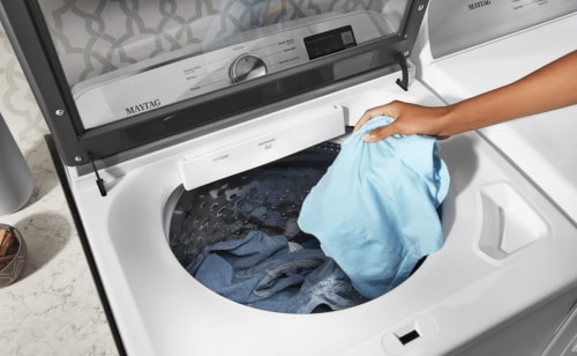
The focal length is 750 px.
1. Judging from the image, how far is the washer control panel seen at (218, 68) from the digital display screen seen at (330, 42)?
Approximately 24 cm
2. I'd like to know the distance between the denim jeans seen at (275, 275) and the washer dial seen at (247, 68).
Approximately 41 cm
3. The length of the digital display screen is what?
Approximately 10 cm
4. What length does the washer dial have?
Approximately 7 cm
